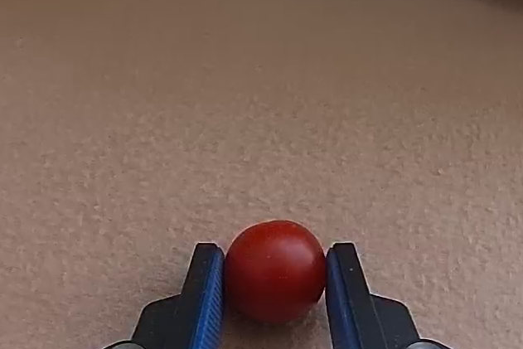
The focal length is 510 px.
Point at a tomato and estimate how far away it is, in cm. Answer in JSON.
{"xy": [275, 271], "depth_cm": 11.4}
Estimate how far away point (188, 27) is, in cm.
18.4
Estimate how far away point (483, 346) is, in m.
0.13
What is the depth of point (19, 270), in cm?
11.5
